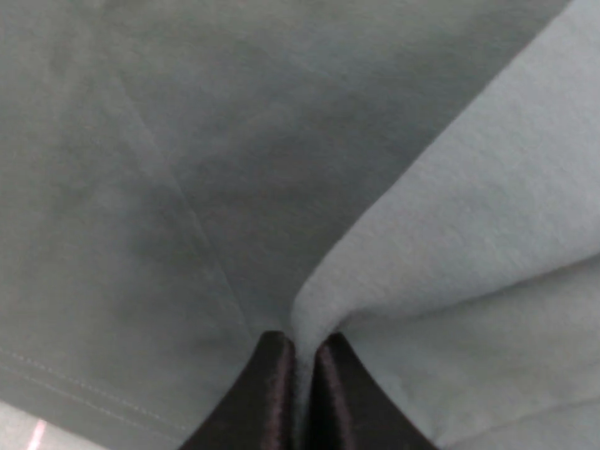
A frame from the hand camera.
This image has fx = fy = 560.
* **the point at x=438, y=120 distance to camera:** 14 cm.
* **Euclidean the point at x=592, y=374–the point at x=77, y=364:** 15 cm.
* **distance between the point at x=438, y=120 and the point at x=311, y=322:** 6 cm.
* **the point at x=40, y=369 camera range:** 18 cm.
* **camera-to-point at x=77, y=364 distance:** 17 cm.
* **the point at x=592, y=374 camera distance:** 15 cm.
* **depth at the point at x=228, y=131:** 15 cm.
